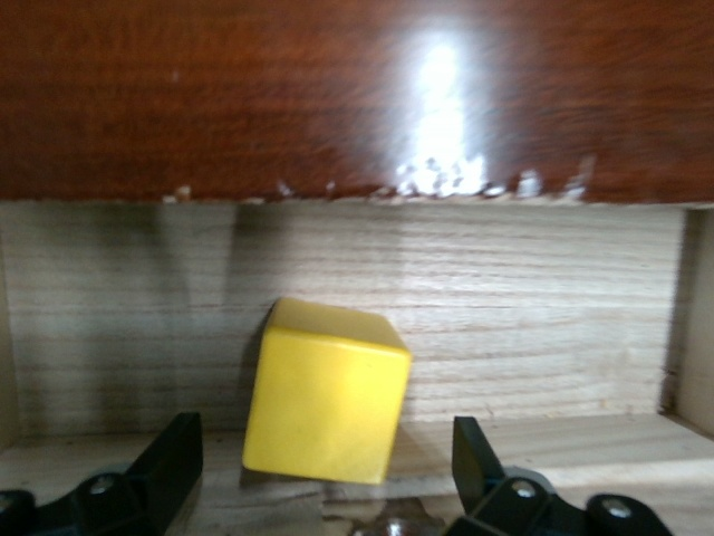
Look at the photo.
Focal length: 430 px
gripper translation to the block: right 0.1 in, up 1.2 in, back 0.7 in
